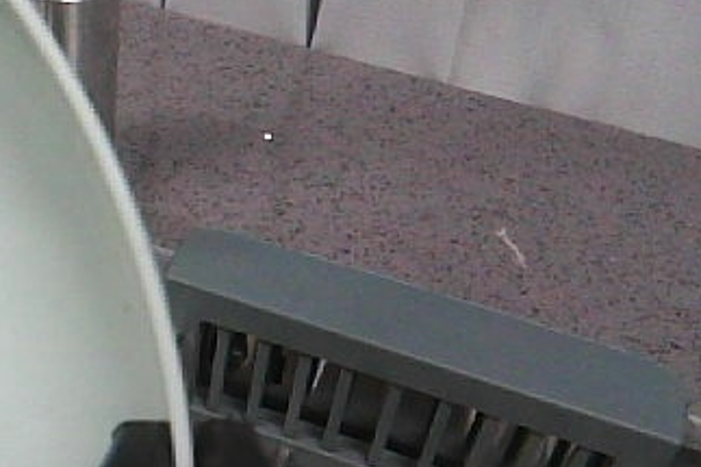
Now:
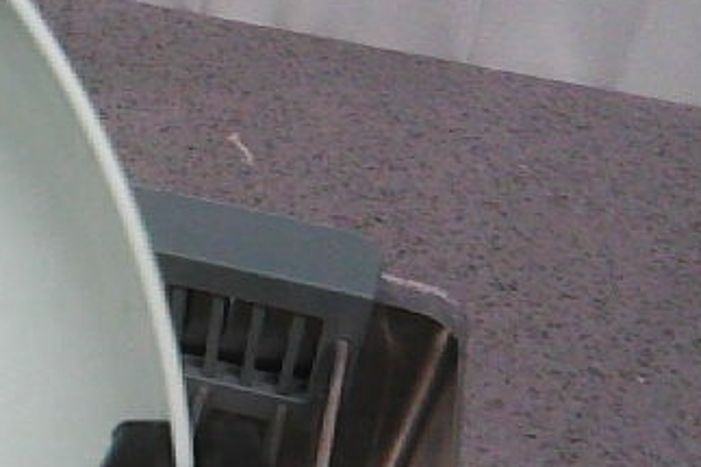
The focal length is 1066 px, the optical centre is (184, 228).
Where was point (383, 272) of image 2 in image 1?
[688, 412]
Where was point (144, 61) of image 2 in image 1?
[394, 137]
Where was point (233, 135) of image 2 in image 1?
[500, 230]
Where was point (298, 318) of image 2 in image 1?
[581, 451]
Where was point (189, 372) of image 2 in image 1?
out of view
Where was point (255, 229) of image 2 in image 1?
[536, 346]
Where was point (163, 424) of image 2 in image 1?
on the gripper
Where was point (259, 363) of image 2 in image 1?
out of view
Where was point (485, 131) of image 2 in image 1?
out of view
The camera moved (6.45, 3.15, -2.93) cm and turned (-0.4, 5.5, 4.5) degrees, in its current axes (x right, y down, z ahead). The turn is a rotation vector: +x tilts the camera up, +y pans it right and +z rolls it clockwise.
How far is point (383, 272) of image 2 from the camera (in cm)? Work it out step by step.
In image 1: (688, 412)
Lens distortion: small
Without the rotation = (688, 412) rotated by (0.4, -5.5, -4.5) degrees = (579, 363)
Parallax in x = 579 − 383 = 196 px
Pixels from centre = 579 − 184 = 395 px
Depth = (focal length × move right − pixels from centre × move ahead) / parallax = (1066 × 6.45 − 395 × (-2.93)) / 196 = (6875.7 − (-1157.35)) / 196 = 8033.05 / 196 = 41.0 cm
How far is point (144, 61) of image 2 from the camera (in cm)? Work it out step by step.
In image 1: (394, 137)
Lens distortion: small
Without the rotation = (394, 137) rotated by (0.4, -5.5, -4.5) degrees = (282, 119)
Parallax in x = 282 − 144 = 138 px
Pixels from centre = 282 − 184 = 98 px
Depth = (focal length × move right − pixels from centre × move ahead) / parallax = (1066 × 6.45 − 98 × (-2.93)) / 138 = (6875.7 − (-287.14)) / 138 = 7162.84 / 138 = 51.9 cm
